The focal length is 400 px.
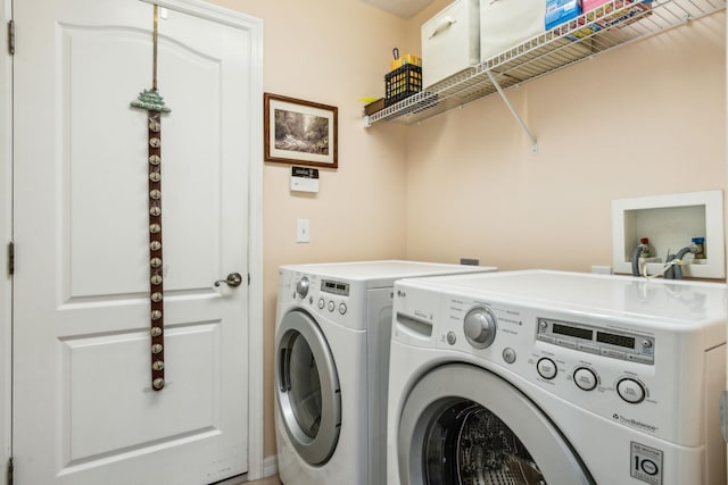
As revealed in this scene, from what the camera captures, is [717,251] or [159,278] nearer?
[717,251]

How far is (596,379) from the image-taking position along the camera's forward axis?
61 centimetres

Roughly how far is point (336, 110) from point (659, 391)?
187 cm

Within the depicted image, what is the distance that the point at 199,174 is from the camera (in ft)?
5.67

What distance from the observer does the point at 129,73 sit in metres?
1.57

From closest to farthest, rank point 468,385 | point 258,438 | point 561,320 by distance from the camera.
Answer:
point 561,320
point 468,385
point 258,438

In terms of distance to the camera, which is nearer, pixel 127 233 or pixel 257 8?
pixel 127 233

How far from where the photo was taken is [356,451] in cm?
122

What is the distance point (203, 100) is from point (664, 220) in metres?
1.81

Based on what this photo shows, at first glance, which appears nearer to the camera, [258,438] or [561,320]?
[561,320]

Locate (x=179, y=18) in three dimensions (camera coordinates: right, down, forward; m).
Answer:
(-0.78, -0.94, 1.68)

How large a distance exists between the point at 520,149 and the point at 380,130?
0.84 metres

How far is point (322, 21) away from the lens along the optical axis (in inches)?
81.0

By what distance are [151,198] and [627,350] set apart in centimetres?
164

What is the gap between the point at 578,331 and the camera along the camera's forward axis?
65cm

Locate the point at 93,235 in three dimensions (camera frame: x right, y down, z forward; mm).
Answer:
(-1026, -26, 1516)

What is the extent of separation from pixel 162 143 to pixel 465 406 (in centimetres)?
151

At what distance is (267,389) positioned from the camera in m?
1.88

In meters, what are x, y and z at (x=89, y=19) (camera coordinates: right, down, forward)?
(-1.04, -0.84, 1.51)

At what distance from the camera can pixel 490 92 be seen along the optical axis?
1.81 metres

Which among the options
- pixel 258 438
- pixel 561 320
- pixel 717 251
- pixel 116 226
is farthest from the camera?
pixel 258 438

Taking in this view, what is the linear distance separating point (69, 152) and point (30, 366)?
2.57ft

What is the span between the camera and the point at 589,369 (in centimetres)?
62
